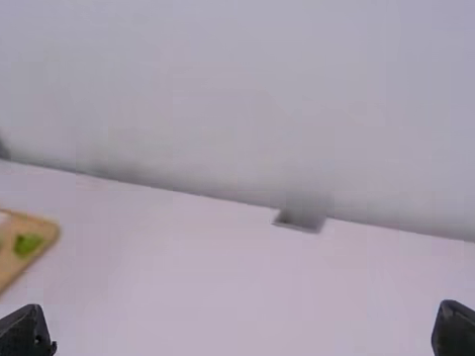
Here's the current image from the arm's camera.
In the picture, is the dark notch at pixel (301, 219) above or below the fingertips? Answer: above
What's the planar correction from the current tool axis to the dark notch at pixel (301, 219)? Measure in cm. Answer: 8.1 centimetres to the right, 20.7 centimetres down
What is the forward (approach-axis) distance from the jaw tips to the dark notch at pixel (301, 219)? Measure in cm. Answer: about 38.5 centimetres
